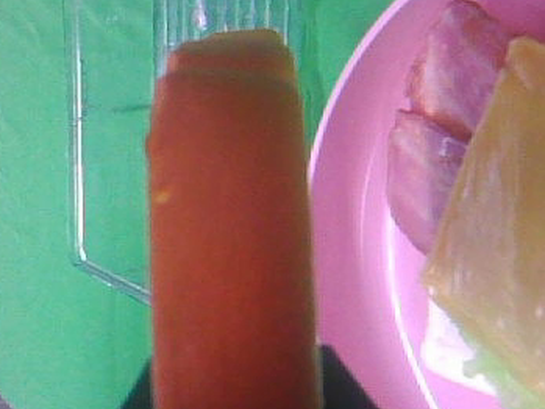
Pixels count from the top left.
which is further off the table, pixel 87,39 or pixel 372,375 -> Pixel 372,375 is higher.
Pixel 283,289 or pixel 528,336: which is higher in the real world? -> It's pixel 283,289.
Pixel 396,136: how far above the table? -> It's 18 mm up.
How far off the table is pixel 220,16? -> Its height is 0 mm.
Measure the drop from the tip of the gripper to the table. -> The drop is 158 mm.
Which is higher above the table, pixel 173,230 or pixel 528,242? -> Pixel 173,230 is higher.
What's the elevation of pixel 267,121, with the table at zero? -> It's 170 mm up.
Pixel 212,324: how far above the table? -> It's 180 mm up.
